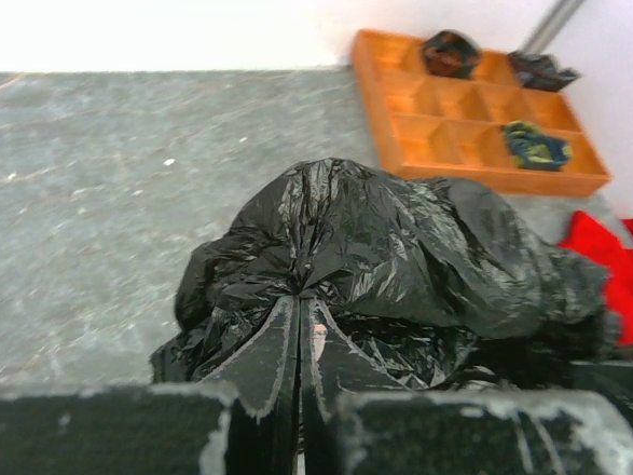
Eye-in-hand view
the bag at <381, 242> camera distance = 16.2 centimetres
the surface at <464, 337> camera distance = 18.2 centimetres
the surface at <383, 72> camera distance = 66.0 centimetres
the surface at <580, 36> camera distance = 76.8 centimetres
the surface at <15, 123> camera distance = 49.6 centimetres
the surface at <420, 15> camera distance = 70.7 centimetres
